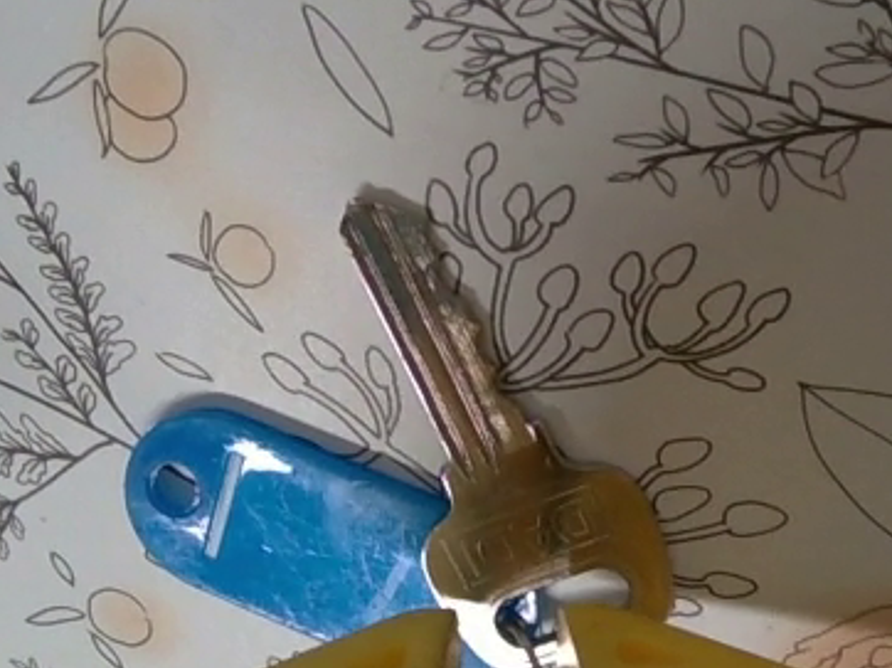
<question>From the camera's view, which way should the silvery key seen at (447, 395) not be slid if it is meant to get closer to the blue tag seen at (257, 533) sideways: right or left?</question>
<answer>Right</answer>
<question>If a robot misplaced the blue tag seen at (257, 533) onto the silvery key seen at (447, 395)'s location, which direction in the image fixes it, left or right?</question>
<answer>Left</answer>
